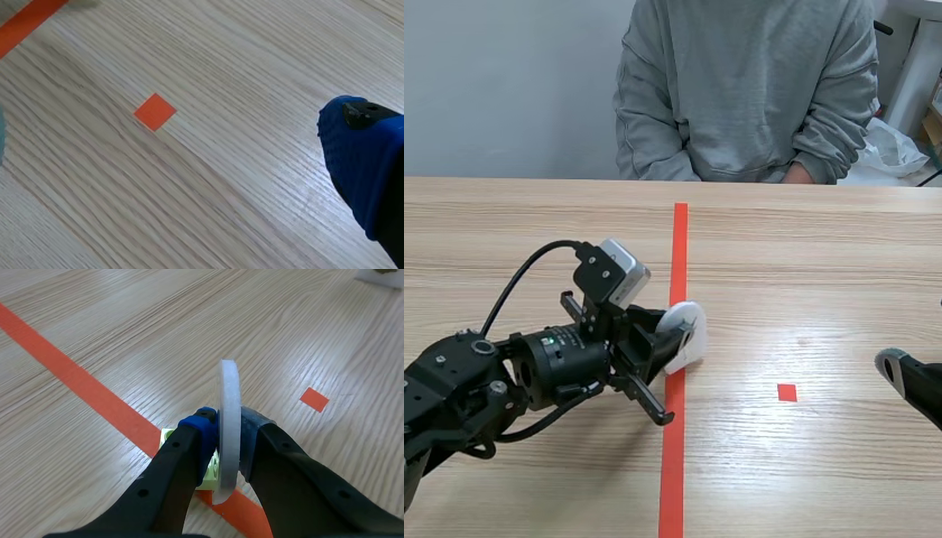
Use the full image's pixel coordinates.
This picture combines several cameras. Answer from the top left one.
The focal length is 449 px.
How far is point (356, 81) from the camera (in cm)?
29.7
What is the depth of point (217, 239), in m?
0.255
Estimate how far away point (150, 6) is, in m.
0.321
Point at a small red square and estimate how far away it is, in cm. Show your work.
Position in the image: (155, 112)
Edge pixels: (142, 123), (166, 100)
Apparent span = √((166 - 142)² + (123 - 100)²) = 33 px
True span ≈ 2.1 cm
Distance from the camera = focal length × true span / apparent span = 449 × 2.1 / 33 = 28.6 cm
